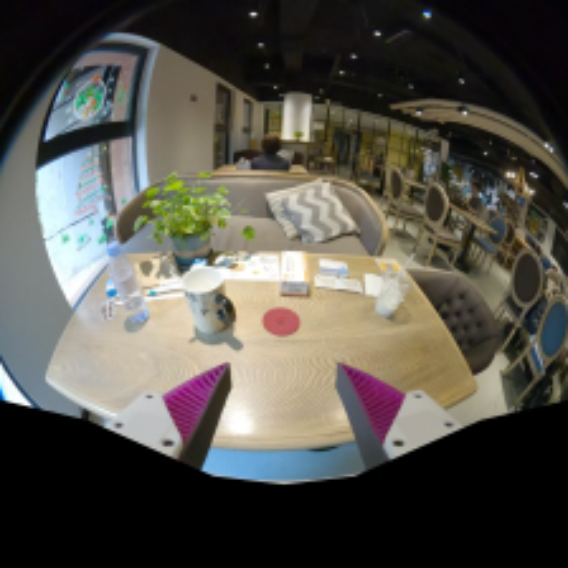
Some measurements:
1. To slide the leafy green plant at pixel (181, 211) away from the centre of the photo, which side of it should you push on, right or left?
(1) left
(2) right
(2)
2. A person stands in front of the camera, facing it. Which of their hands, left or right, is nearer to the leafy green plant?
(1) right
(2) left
(1)
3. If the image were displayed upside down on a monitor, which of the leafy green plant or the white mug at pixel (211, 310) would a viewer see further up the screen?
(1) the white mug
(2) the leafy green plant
(1)
